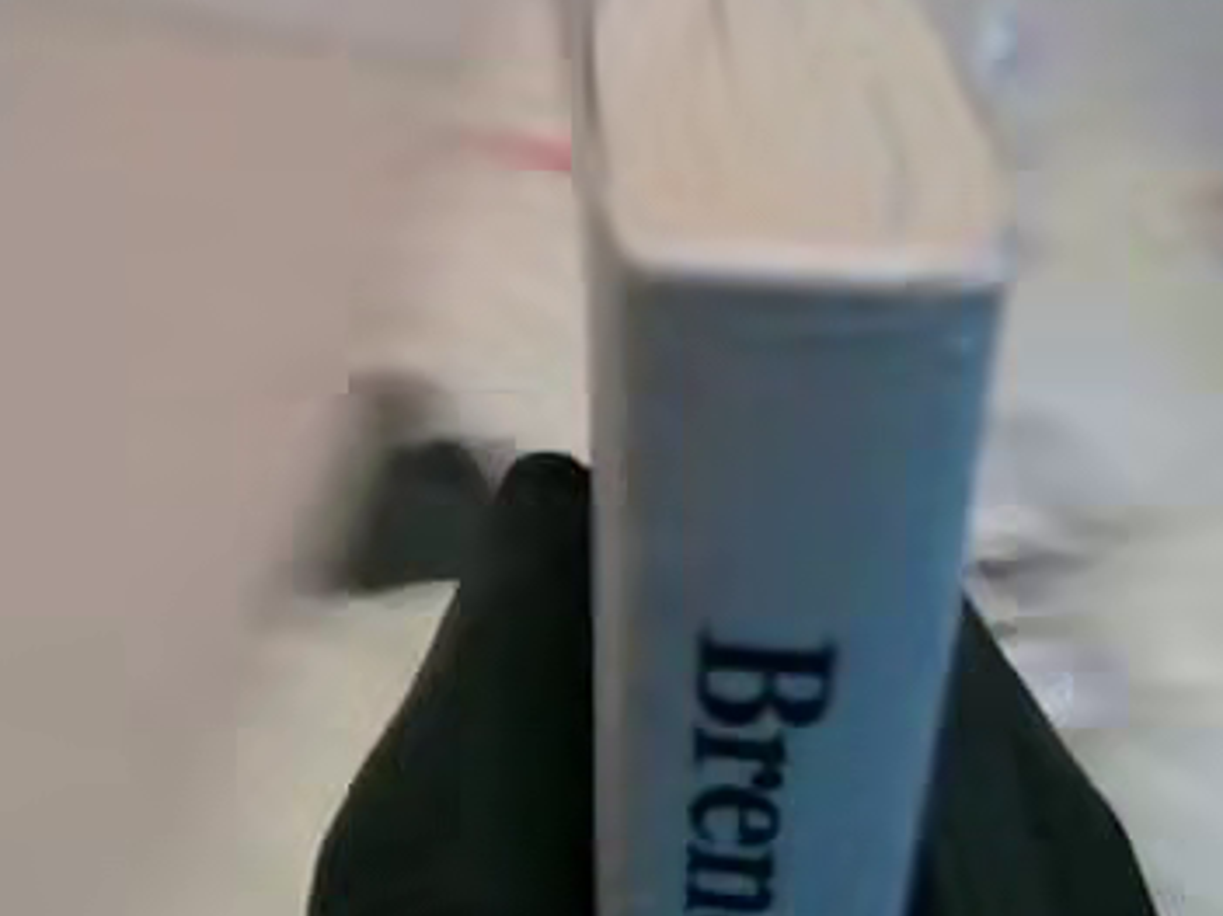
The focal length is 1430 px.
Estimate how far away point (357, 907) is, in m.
0.066
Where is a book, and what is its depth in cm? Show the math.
Pixel: (792, 172)
Opposite edges: (596, 492), (974, 459)
Size in the image = √((974 − 596)² + (492 − 459)²) = 379 px
Real size ≈ 1.5 cm
Depth = focal length × real size / size in the image = 1430 × 1.5 / 379 = 5.7 cm
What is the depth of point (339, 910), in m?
0.066
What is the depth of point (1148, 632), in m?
0.426
